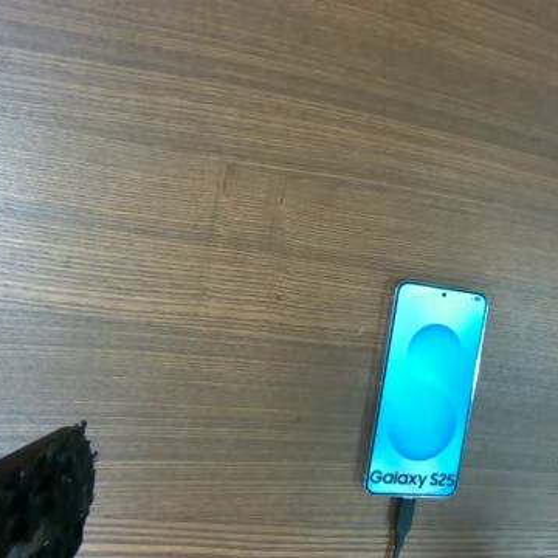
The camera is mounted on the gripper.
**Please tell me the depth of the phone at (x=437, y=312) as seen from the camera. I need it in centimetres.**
About 34.3 cm.

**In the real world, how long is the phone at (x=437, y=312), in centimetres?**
About 14.6 cm.

